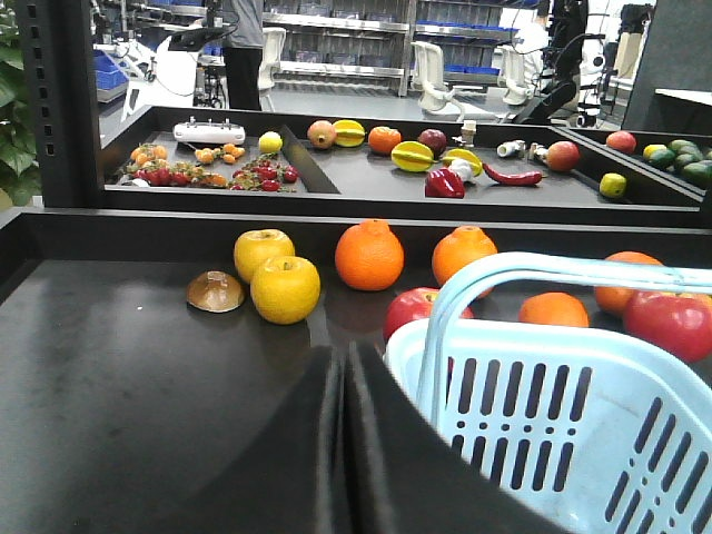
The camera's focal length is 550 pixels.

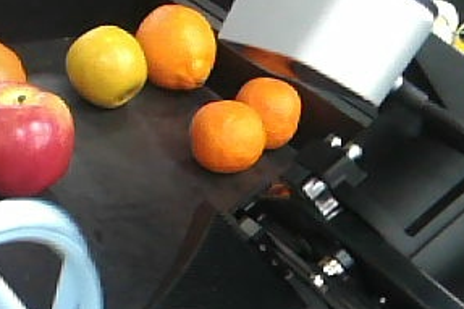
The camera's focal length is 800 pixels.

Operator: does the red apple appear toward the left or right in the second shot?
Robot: left
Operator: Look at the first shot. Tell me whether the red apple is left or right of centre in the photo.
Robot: right
